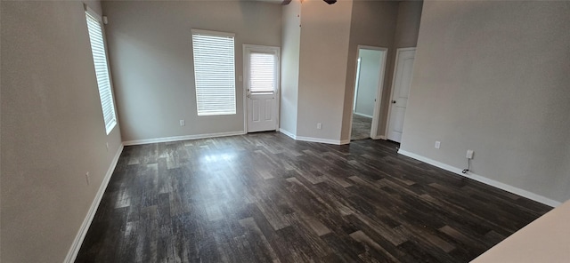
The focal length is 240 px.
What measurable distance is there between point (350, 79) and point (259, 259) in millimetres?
3873

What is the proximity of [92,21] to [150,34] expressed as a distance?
3.30ft

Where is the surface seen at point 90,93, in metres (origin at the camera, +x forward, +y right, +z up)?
(2.86, -2.32, 0.45)

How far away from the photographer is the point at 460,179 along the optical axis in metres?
3.57

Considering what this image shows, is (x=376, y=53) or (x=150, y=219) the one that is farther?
(x=376, y=53)

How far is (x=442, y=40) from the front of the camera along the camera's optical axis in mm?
3727

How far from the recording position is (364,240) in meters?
2.19

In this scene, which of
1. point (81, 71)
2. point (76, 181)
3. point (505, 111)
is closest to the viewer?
point (76, 181)

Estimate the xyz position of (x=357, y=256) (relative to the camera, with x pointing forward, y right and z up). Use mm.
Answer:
(1993, 602, -1038)

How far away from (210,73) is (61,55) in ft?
9.61

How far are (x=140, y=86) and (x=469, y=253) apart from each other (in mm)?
5249

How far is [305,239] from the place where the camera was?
86.0 inches

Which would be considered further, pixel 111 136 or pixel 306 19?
pixel 306 19

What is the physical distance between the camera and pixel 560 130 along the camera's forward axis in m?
2.79

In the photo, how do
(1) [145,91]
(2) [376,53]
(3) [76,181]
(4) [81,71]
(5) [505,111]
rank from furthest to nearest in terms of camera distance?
(2) [376,53]
(1) [145,91]
(5) [505,111]
(4) [81,71]
(3) [76,181]

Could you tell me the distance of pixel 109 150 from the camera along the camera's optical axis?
11.3 feet

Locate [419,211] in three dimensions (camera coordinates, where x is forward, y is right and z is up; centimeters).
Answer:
(268, 150, -90)

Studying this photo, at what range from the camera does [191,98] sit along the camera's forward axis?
4941 mm

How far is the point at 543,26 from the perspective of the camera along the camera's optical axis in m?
2.81

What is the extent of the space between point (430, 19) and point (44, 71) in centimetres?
482

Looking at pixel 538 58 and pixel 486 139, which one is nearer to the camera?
pixel 538 58

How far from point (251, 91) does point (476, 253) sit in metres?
4.65

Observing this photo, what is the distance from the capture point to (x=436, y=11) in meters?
3.75
